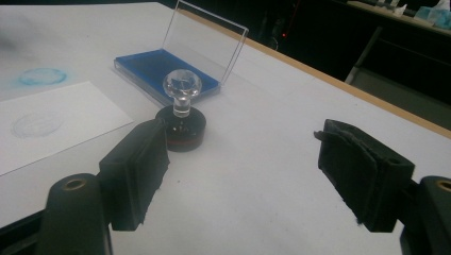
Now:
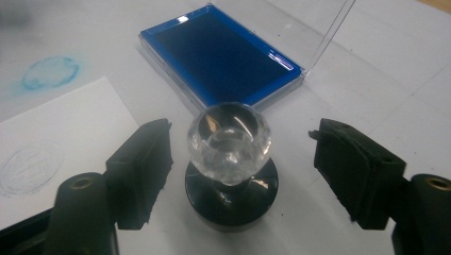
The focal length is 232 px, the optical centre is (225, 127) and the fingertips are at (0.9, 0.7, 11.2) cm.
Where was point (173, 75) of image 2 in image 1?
[141, 82]
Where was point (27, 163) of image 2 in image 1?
[34, 121]
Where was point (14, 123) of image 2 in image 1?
[18, 101]
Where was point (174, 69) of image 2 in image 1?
[142, 78]
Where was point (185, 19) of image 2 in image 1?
[146, 55]
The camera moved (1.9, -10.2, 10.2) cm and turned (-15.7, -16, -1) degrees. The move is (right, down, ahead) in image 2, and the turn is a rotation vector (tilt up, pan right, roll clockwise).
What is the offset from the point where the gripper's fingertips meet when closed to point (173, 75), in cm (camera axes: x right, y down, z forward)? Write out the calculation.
Match in image 1: (141, 82)
Lens distortion: small
Without the rotation = (141, 82) rotated by (15.7, 16, 1) degrees = (206, 14)
Shift in y = 14 - 75 = -61 px
Pixels from centre = 14 - 127 = -113 px
Depth = (focal length * move down - pixels from centre * move ahead) / shift = (232 * (-10.2) - (-113) * 10.2) / (-61) = (-2366.4 - (-1152.6)) / (-61) = -1213.8 / (-61) = 19.9 cm
Right of the camera = (x - centre x) * depth / focal length = (173 - 225) * 19.9 / 232 = -4.5 cm
Down from the camera = (y - centre y) * depth / focal length = (75 - 127) * 19.9 / 232 = -4.5 cm
Offset = (right, down, depth) - fingertips = (-4.5, -4.5, 19.9) - (0.9, 0.7, 11.2) = (-5.4, -5.2, 8.7) cm
Between the fingers? no
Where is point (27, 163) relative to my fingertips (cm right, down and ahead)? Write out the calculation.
Match in image 1: (34, 121)
Lens distortion: small
Without the rotation = (34, 121) rotated by (15.7, 16, 1) degrees = (120, 59)
Shift in y = 59 - 163 = -104 px
Pixels from centre = 59 - 127 = -68 px
Depth = (focal length * move down - pixels from centre * move ahead) / shift = (232 * (-10.2) - (-68) * 10.2) / (-104) = (-2366.4 - (-693.6)) / (-104) = -1672.8 / (-104) = 16.1 cm
Right of the camera: about -13.9 cm
Down from the camera: about 2.5 cm
Offset = (right, down, depth) - fingertips = (-13.9, 2.5, 16.1) - (0.9, 0.7, 11.2) = (-14.8, 1.8, 4.9) cm
Between the fingers? no
